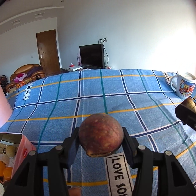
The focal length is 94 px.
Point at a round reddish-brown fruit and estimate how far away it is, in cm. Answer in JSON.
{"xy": [100, 135], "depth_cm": 8.1}
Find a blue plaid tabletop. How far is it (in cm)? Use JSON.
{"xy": [118, 98], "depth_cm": 28.4}
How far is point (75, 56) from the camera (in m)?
2.441
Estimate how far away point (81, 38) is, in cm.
187.1
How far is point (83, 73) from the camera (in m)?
0.335
